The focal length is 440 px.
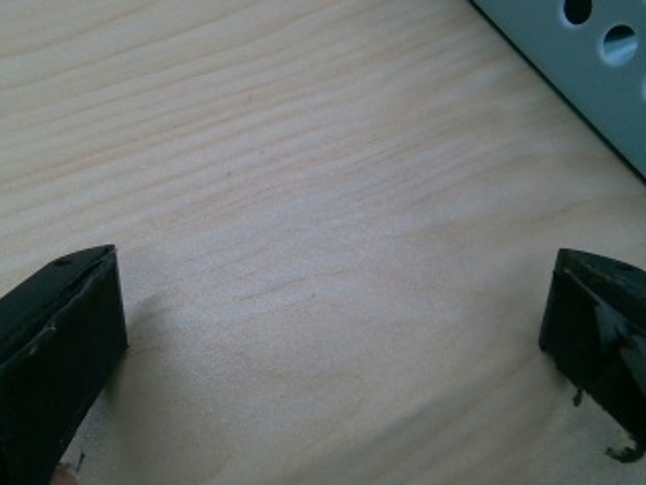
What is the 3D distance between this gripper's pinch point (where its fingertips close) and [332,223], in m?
0.013

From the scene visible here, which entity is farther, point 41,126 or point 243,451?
point 41,126

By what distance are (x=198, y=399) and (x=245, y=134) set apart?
7.3cm

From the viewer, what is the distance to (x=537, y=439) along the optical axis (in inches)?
3.75

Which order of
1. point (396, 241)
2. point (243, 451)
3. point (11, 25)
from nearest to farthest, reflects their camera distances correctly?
1. point (243, 451)
2. point (396, 241)
3. point (11, 25)

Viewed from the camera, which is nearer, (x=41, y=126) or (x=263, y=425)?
(x=263, y=425)

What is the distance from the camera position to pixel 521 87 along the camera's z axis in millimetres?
140

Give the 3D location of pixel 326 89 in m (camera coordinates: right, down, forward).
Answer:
(0.001, -0.047, 0.135)

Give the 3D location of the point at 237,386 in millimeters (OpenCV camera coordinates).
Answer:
(-19, 32, 96)

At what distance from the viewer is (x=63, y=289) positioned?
0.220 feet

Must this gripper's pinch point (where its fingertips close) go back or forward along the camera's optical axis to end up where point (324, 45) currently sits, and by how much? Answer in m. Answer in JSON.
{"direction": "forward", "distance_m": 0.030}

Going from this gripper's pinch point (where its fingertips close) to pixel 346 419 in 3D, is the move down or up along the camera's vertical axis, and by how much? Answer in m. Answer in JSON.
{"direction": "down", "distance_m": 0.030}

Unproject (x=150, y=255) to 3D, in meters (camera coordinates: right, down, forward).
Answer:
(-0.044, 0.003, 0.108)

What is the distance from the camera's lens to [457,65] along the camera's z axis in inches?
5.62

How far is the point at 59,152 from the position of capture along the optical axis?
120 millimetres

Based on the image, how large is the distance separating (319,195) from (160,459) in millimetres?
73

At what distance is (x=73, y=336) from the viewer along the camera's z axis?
6.8 centimetres

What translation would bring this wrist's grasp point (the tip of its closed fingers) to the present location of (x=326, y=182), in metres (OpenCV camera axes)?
(-0.001, -0.024, 0.006)

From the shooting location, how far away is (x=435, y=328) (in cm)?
10.4

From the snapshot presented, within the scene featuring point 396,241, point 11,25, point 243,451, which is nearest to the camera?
point 243,451

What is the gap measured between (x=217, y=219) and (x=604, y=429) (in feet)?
0.320

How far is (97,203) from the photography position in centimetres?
11.3

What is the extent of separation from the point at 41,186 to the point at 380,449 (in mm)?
109

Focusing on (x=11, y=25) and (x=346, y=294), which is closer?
(x=346, y=294)

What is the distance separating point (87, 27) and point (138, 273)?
95mm

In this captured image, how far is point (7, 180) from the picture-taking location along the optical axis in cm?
11.5
